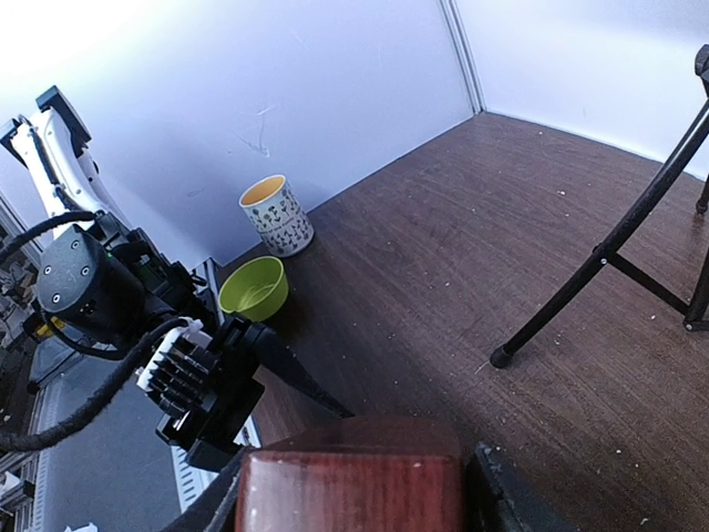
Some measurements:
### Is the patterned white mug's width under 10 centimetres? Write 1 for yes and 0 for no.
1

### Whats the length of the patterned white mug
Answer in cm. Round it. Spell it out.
fourteen centimetres

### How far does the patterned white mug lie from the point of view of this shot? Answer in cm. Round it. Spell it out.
fifty-seven centimetres

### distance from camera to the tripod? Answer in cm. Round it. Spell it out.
twenty-three centimetres

